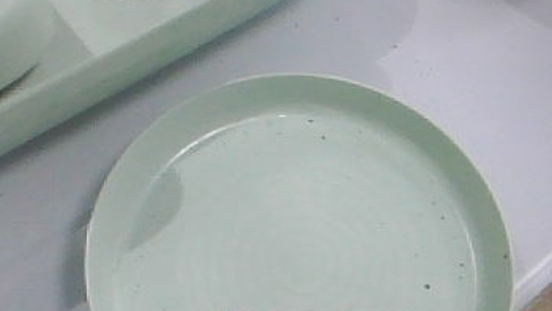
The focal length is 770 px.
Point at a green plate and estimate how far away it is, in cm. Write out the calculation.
Location: (292, 193)
Endpoints: (88, 240), (505, 234)
Size in pixels = sqrt((505 - 88)^2 + (240 - 234)^2) = 417 px
Real size: about 18.4 cm
Distance from the camera = focal length * real size / size in pixels = 770 * 18.4 / 417 = 34.0 cm
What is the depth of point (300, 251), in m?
0.354
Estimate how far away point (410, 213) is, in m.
0.370
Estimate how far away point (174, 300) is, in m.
0.334
